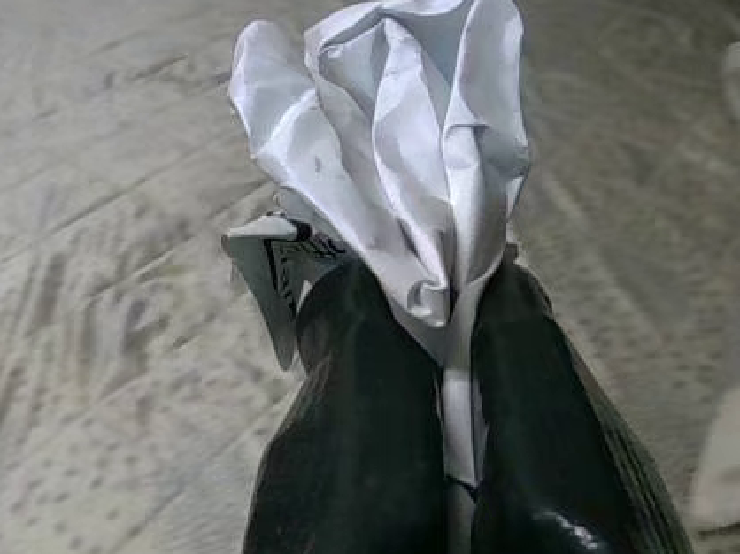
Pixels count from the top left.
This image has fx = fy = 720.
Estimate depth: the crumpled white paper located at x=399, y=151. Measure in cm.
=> 9.1
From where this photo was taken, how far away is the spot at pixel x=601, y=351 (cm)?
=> 54.5
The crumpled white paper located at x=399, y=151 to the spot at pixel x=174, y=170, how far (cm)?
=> 66.4
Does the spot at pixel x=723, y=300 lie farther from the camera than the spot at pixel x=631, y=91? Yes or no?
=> No
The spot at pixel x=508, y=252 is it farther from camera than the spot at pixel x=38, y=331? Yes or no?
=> No
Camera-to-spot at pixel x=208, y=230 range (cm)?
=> 64.9
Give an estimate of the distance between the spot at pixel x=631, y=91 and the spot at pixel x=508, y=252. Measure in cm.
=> 85.4
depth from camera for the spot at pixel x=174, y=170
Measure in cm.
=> 71.8
